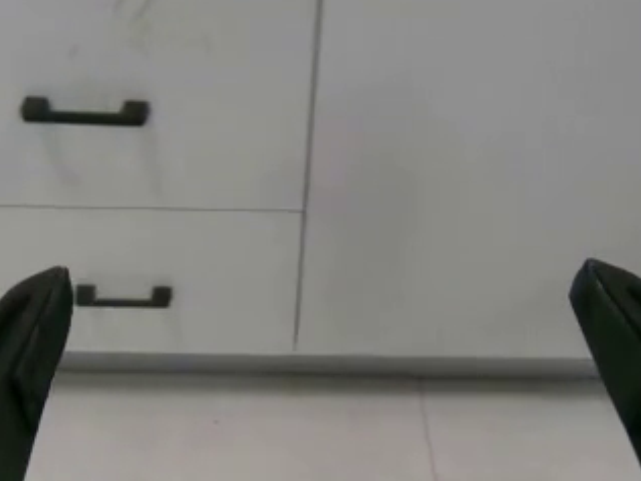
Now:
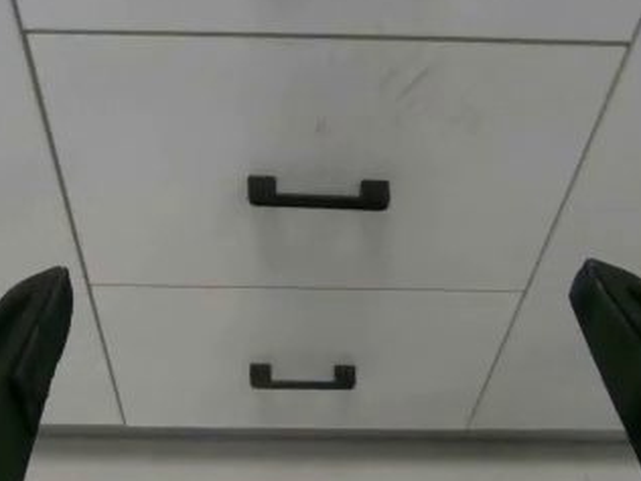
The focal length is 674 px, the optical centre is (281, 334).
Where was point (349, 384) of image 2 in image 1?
[165, 304]
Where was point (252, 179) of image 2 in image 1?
[29, 99]
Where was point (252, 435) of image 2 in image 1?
[116, 366]
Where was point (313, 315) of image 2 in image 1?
[120, 235]
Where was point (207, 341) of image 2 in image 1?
[32, 261]
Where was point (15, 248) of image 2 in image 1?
out of view
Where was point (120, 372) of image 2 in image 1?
out of view
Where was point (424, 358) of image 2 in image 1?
[233, 279]
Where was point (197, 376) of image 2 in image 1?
hidden
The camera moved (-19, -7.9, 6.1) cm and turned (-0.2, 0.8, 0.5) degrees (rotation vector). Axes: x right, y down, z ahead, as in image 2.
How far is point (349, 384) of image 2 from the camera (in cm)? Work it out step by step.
In image 1: (165, 304)
Lens distortion: small
With the camera's turn undone = (165, 304) rotated by (0.2, -0.8, -0.5) degrees = (155, 303)
Disparity in x = 155 - 349 = -194 px
Pixels from centre = 155 - 281 = -126 px
Depth = (focal length * move right - pixels from centre * move ahead) / disparity = (674 * (-19) - (-126) * 6.1) / (-194) = (-12806 - (-768.6)) / (-194) = -12037.4 / (-194) = 62.0 cm
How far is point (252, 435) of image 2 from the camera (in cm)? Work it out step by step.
In image 1: (116, 366)
Lens distortion: small
With the camera's turn undone = (116, 366) rotated by (0.2, -0.8, -0.5) degrees = (106, 365)
Disparity in x = 106 - 252 = -146 px
Pixels from centre = 106 - 281 = -175 px
Depth = (focal length * move right - pixels from centre * move ahead) / disparity = (674 * (-19) - (-175) * 6.1) / (-146) = (-12806 - (-1067.5)) / (-146) = -11738.5 / (-146) = 80.4 cm
